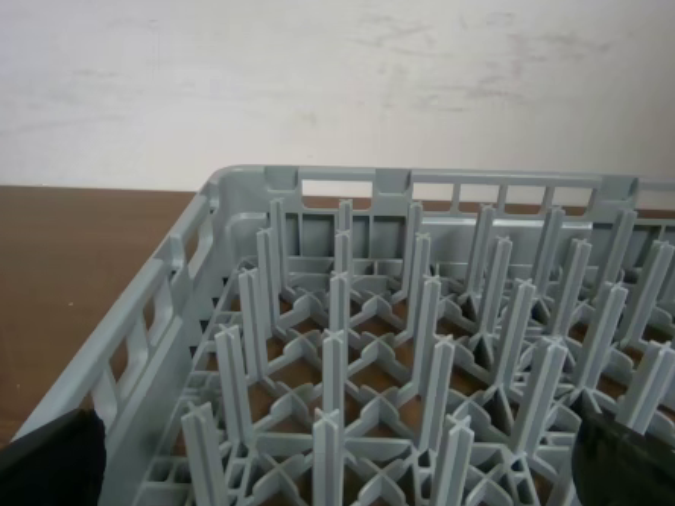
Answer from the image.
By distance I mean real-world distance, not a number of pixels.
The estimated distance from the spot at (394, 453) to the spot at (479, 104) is 425mm.
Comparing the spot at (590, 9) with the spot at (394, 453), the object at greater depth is the spot at (590, 9).
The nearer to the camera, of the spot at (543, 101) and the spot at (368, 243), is the spot at (368, 243).
